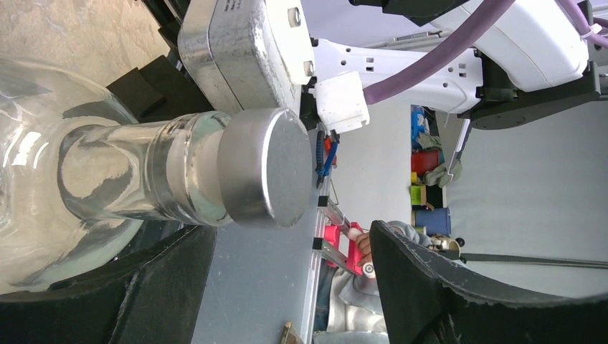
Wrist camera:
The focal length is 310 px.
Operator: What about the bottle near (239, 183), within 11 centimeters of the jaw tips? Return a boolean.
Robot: true
